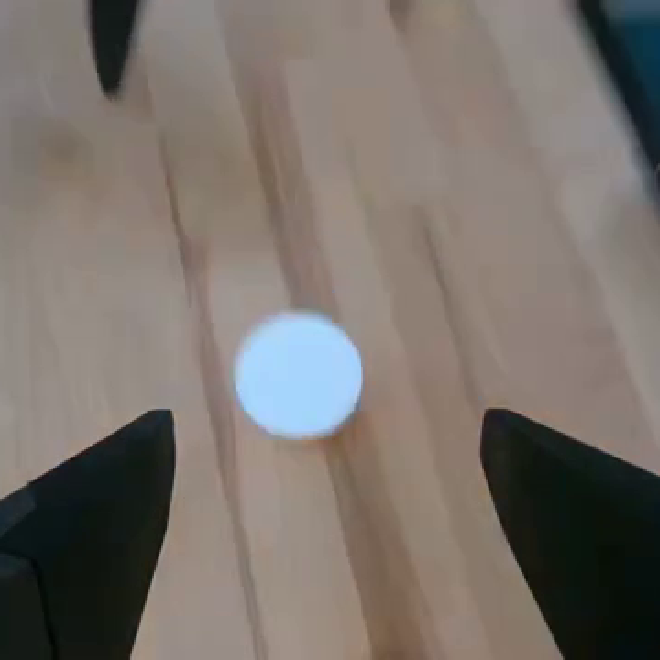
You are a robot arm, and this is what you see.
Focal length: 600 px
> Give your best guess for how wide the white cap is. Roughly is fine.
approx. 45 mm
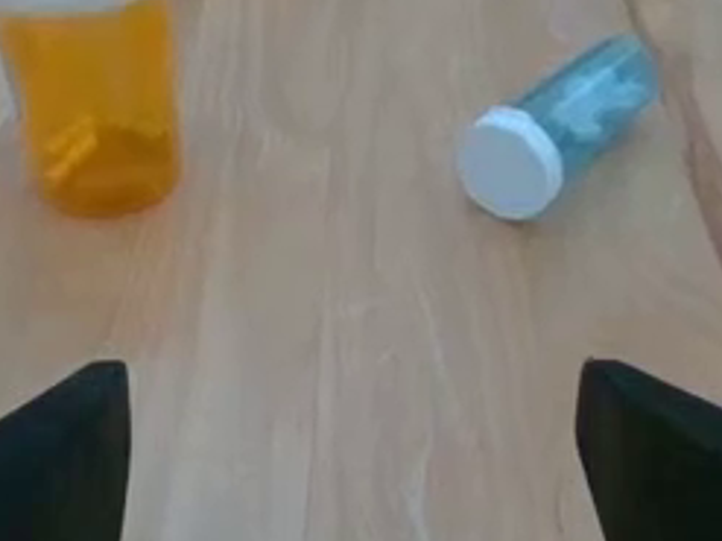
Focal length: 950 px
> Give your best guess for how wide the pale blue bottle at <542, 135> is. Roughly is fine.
approx. 24 mm
